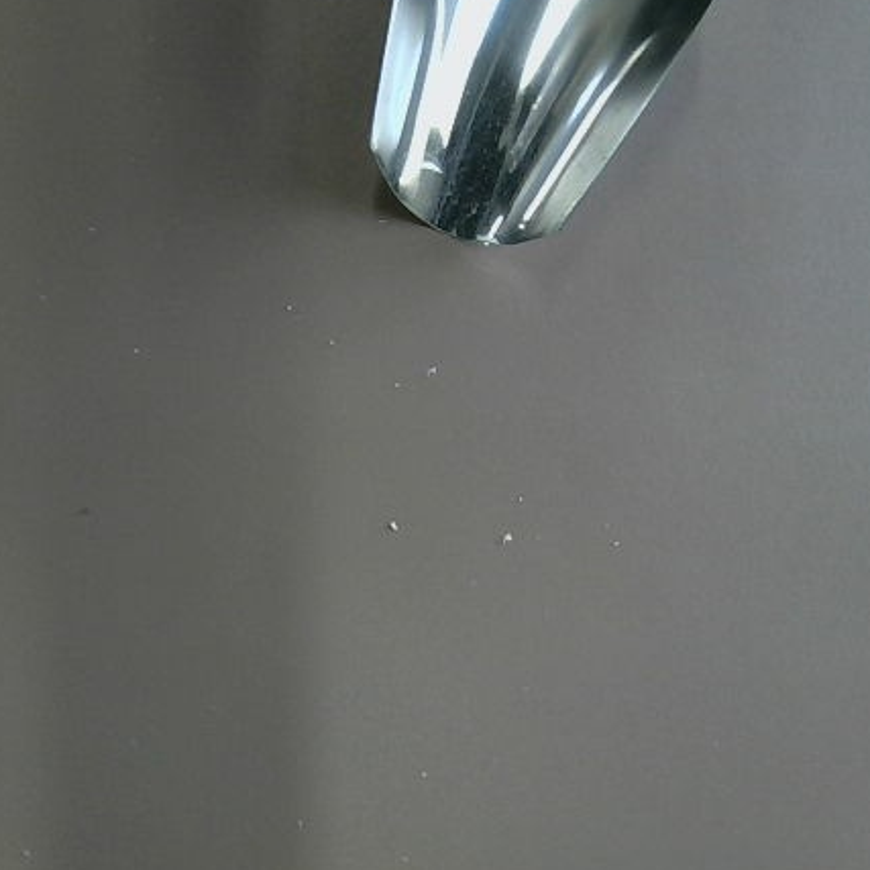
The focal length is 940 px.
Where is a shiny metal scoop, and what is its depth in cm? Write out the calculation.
Pixel: (547, 49)
Opposite edges: (385, 37), (660, 83)
Apparent span = sqrt((660 - 385)^2 + (83 - 37)^2) = 279 px
Physical span ≈ 8.9 cm
Depth = focal length * physical span / apparent span = 940 * 8.9 / 279 = 30.0 cm
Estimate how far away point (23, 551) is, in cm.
32.4
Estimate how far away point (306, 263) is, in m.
0.32
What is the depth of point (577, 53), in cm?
30.1
